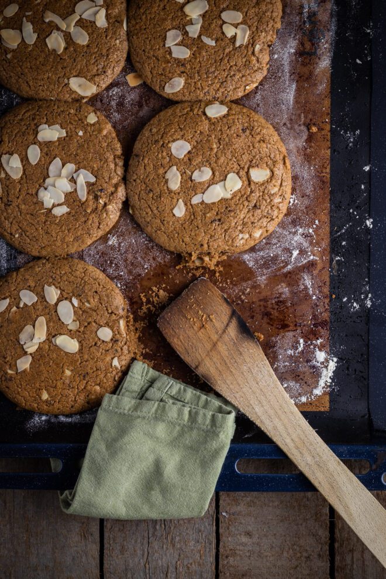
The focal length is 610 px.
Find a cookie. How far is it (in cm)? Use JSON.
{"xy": [208, 179], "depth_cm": 44.8}
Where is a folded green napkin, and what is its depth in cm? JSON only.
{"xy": [152, 451], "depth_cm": 44.0}
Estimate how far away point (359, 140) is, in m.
0.467
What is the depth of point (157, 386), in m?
0.454
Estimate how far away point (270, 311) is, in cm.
47.2
